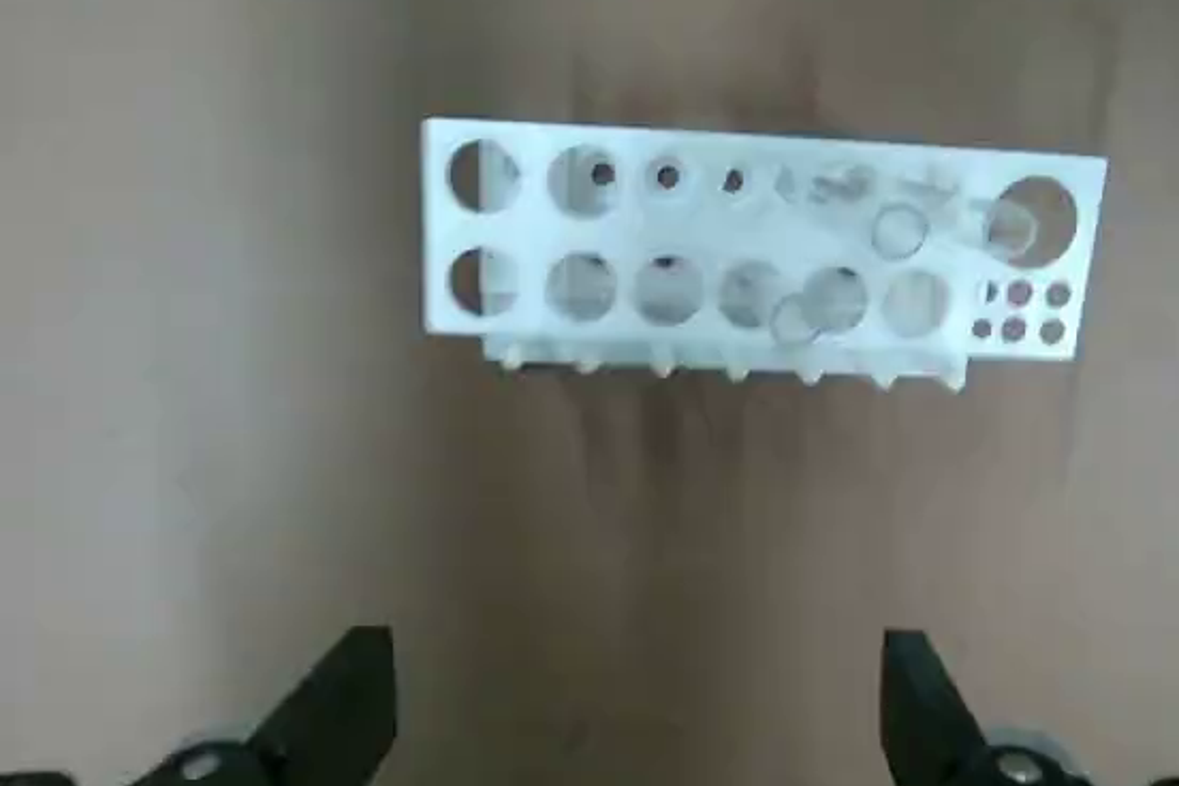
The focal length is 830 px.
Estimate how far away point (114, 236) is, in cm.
35.6
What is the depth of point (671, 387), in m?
0.384
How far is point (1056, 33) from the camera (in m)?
0.351
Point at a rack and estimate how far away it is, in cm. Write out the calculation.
Pixel: (639, 255)
Edges: (421, 239), (1089, 277)
Size in pixels = √((1089 − 421)² + (277 − 239)²) = 669 px
Actual size ≈ 22.3 cm
Distance from the camera = focal length × actual size ÷ size in pixels = 830 × 22.3 ÷ 669 = 27.7 cm
